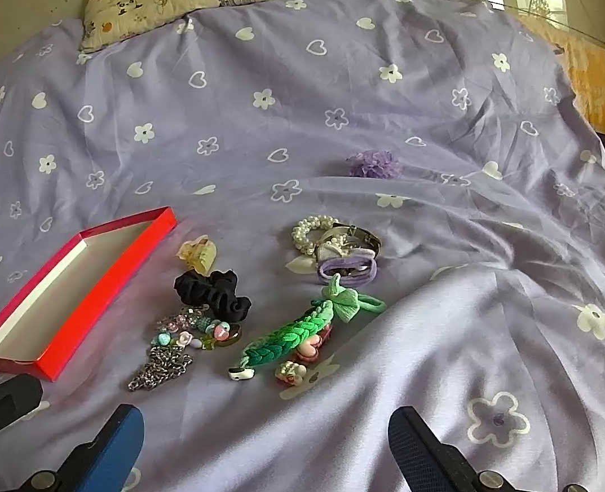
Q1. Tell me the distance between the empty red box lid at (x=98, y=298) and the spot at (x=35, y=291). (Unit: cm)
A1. Roughly 22 cm

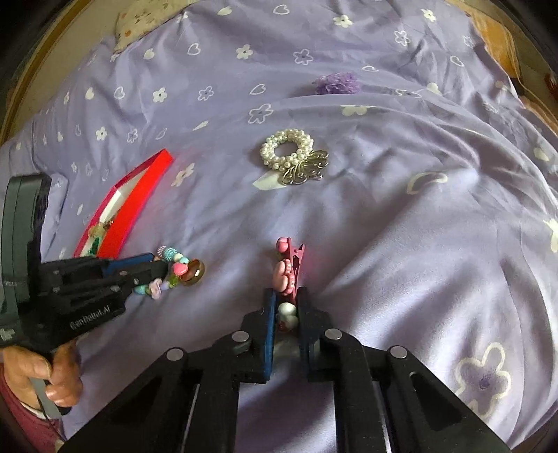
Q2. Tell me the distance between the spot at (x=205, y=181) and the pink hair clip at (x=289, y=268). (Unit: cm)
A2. Roughly 17 cm

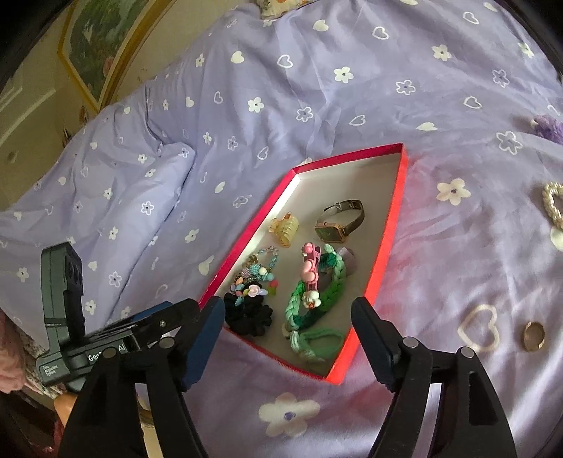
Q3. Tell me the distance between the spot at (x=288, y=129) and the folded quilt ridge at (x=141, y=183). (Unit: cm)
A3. Roughly 52 cm

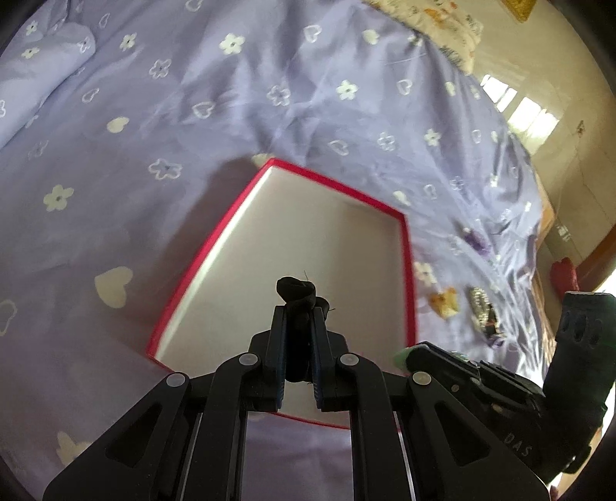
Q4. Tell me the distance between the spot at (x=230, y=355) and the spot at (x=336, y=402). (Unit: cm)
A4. Roughly 13 cm

